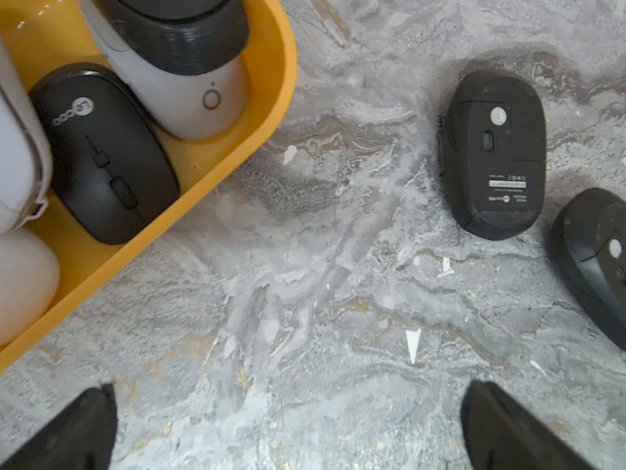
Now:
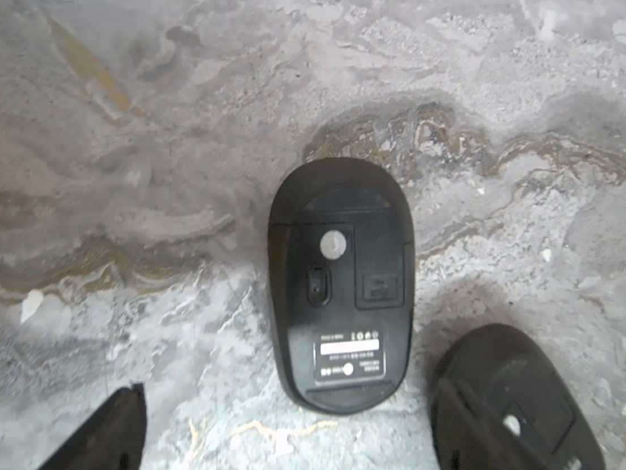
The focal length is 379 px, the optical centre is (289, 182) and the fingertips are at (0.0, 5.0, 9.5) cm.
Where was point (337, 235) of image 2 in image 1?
[501, 110]
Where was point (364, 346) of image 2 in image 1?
[516, 184]
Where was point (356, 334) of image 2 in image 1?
[511, 176]
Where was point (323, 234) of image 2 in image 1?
[492, 108]
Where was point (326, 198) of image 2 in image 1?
[495, 86]
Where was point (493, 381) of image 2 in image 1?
[602, 214]
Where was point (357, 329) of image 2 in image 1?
[512, 173]
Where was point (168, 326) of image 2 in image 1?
[373, 178]
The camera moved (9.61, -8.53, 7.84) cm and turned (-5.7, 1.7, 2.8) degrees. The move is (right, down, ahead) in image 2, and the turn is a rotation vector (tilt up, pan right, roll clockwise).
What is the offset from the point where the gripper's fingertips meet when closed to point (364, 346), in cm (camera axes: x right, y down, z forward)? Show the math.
In image 1: (516, 184)
Lens distortion: small
Without the rotation = (516, 184) rotated by (5.7, -1.7, -2.8) degrees = (501, 136)
Parallax in y = 136 - 346 = -210 px
Pixels from centre = 136 - 182 = -46 px
Depth = (focal length * move down - pixels from centre * move ahead) / parallax = (379 * (-8.53) - (-46) * 7.84) / (-210) = (-3232.87 - (-360.64)) / (-210) = -2872.23 / (-210) = 13.7 cm
Right of the camera ≈ 2.7 cm
Down from the camera ≈ 5.6 cm
From the fingertips = (right, down, depth) - fingertips = (2.7, 5.6, 13.7) - (0.0, 5.0, 9.5) = (2.7, 0.6, 4.2) cm
Between the fingers? no
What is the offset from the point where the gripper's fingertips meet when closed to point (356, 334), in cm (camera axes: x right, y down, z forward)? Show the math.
In image 1: (511, 176)
Lens distortion: small
Without the rotation = (511, 176) rotated by (5.7, -1.7, -2.8) degrees = (496, 128)
Parallax in y = 128 - 334 = -206 px
Pixels from centre = 128 - 182 = -54 px
Depth = (focal length * move down - pixels from centre * move ahead) / parallax = (379 * (-8.53) - (-54) * 7.84) / (-206) = (-3232.87 - (-423.36)) / (-206) = -2809.51 / (-206) = 13.6 cm
Right of the camera ≈ 2.4 cm
Down from the camera ≈ 5.1 cm
From the fingertips = (right, down, depth) - fingertips = (2.4, 5.1, 13.6) - (0.0, 5.0, 9.5) = (2.4, 0.1, 4.1) cm
Between the fingers? no
